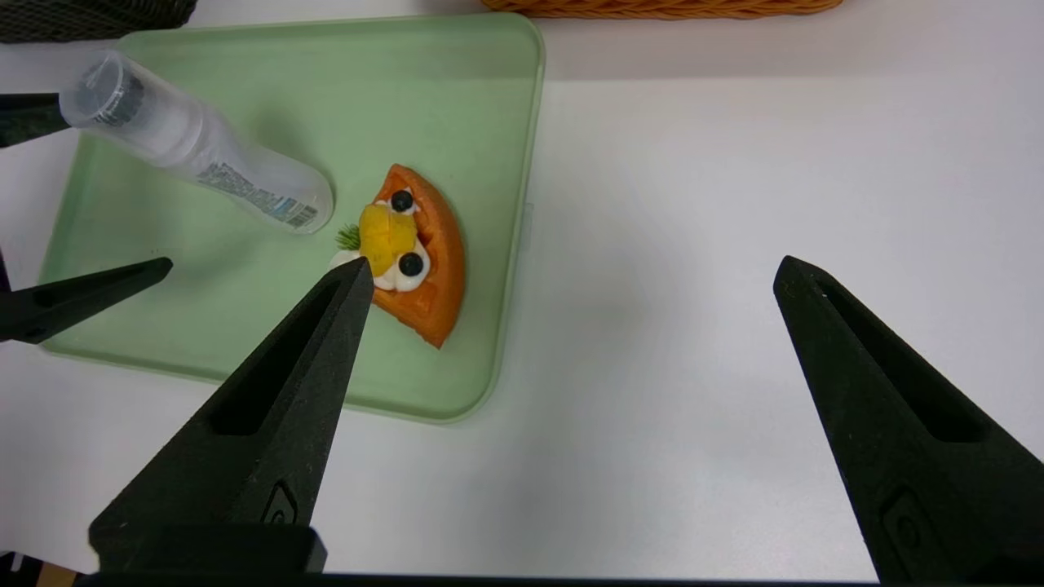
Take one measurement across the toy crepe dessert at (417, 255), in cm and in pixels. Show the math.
Actual span ≈ 7.2 cm
Edges: (362, 210), (462, 292)
Span in the image = √((462 − 362)² + (292 − 210)²) = 129 px
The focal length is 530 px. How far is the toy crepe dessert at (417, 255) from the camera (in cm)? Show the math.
Depth = focal length × actual span ÷ span in the image = 530 × 7.2 ÷ 129 = 29.6 cm
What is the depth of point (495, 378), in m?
0.314
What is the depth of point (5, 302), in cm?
23.8
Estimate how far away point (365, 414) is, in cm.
33.2
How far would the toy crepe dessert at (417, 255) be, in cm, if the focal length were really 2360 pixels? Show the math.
Depth = focal length × actual span ÷ span in the image = 2360 × 7.2 ÷ 129 = 131.7 cm
